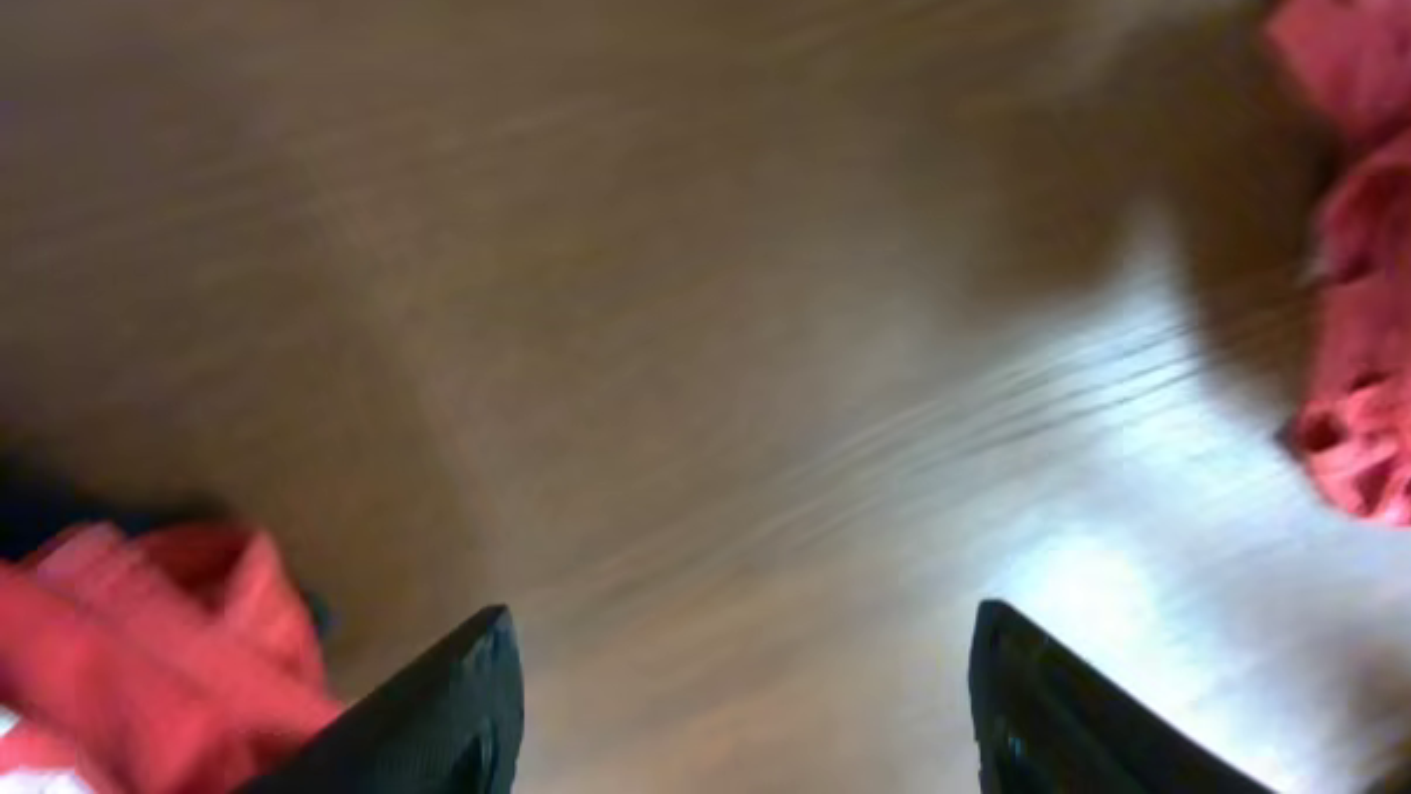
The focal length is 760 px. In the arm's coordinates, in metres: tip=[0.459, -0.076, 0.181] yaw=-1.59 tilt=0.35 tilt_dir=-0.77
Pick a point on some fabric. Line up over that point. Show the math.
Fabric: at (1386, 22)
Going straight down, the gripper lands at: (623, 363)
Error right in the picture ≈ 0.320 m
Error up in the picture ≈ 0.135 m
Picture right, in the arm's axes = (cos(yaw), sin(yaw)) = (cos(-1.59), sin(-1.59)) = (-0.019, -1.000)
Picture up, in the arm's axes = (-sin(yaw), cos(yaw)) = (1.000, -0.019)
Move = error right * picture right + error up * picture up = 0.320 * (-0.019, -1.000) + 0.135 * (1.000, -0.019) = (0.129, -0.323) m
Goal = tip + move = (0.459, -0.076) + (0.129, -0.323) = (0.588, -0.399) m
Length of the move = sqrt(0.129^2 + (-0.323)^2) = 0.348 m
Lined up before moving (within 0.02 m)? 0.348 >= 0.02, so no
